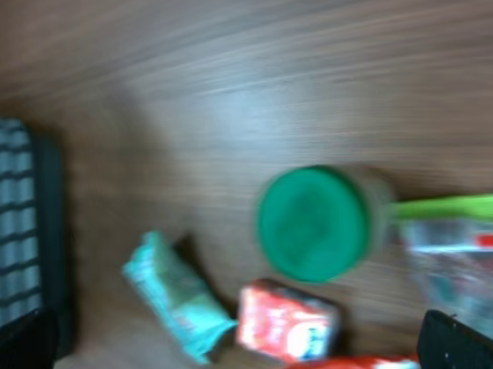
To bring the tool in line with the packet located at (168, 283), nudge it left.
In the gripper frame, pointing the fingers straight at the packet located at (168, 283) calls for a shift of 6.5 cm to the left and 14.7 cm down.
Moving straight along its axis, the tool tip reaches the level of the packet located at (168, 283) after 20.1 cm.
